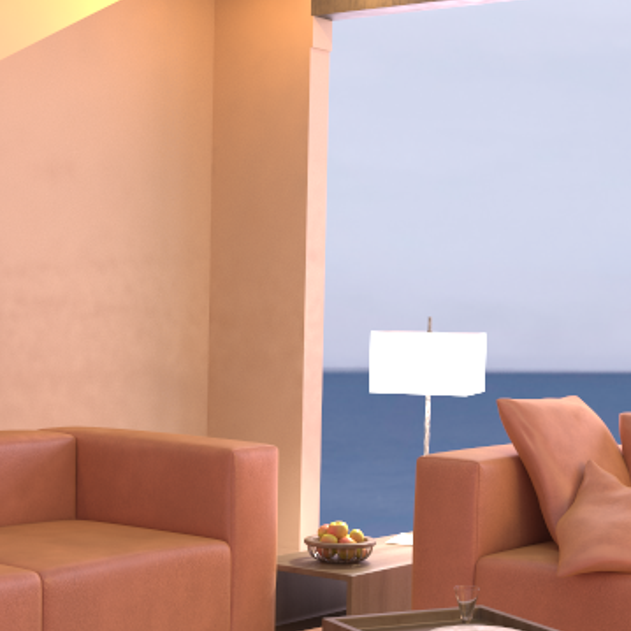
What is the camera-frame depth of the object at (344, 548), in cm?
509.2
